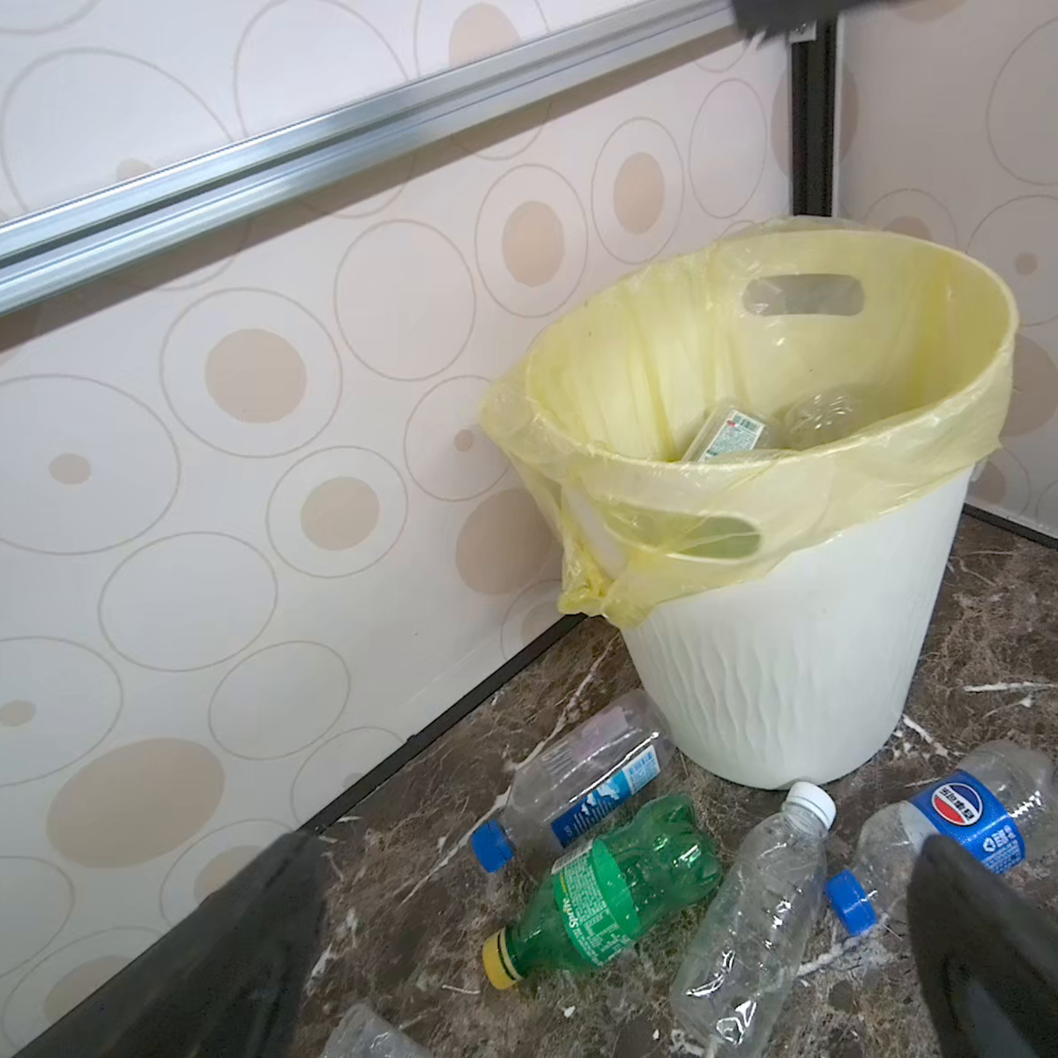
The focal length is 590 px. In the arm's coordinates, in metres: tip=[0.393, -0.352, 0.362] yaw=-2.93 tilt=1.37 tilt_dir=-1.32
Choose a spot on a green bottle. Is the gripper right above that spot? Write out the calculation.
Green bottle: pixel (607, 902)
Spot straight below the gripper: below the picture
Error right in the picture ~ -0.065 m
Error up in the picture ~ 0.110 m
Picture right, in the arm's axes = (cos(yaw), sin(yaw)) = (cos(-2.93), sin(-2.93)) = (-0.978, -0.210)
Picture up, in the arm's axes = (-sin(yaw), cos(yaw)) = (0.210, -0.978)
Move = error right * picture right + error up * picture up = -0.065 * (-0.978, -0.210) + 0.110 * (0.210, -0.978) = (0.087, -0.094) m
New position = tip + move = (0.393, -0.352) + (0.087, -0.094) = (0.480, -0.446) m
Distance to move = sqrt(0.087**2 + (-0.094)**2) = 0.128 m
Lined up (within 0.02 m)? 0.128 >= 0.02, so no
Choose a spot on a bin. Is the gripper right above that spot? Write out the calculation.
Bin: pixel (785, 677)
Spot straight below the gripper: below the picture
Error right in the picture ~ 0.061 m
Error up in the picture ~ 0.176 m
Picture right, in the arm's axes = (cos(yaw), sin(yaw)) = (cos(-2.93), sin(-2.93)) = (-0.978, -0.210)
Picture up, in the arm's axes = (-sin(yaw), cos(yaw)) = (0.210, -0.978)
Move = error right * picture right + error up * picture up = 0.061 * (-0.978, -0.210) + 0.176 * (0.210, -0.978) = (-0.023, -0.185) m
New position = tip + move = (0.393, -0.352) + (-0.023, -0.185) = (0.370, -0.537) m
Distance to move = sqrt((-0.023)**2 + (-0.185)**2) = 0.186 m
Lined up (within 0.02 m)? 0.186 >= 0.02, so no
